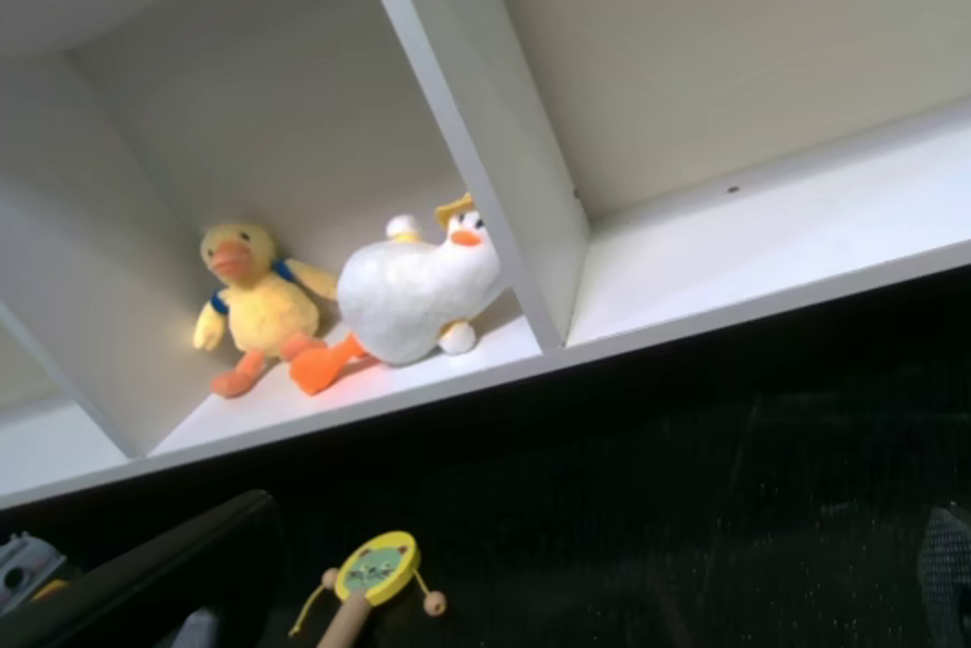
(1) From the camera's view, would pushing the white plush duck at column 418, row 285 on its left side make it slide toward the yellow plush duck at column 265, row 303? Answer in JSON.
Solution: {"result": "no"}
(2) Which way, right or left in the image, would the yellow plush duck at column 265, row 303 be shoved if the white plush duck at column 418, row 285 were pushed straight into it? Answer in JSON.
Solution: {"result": "left"}
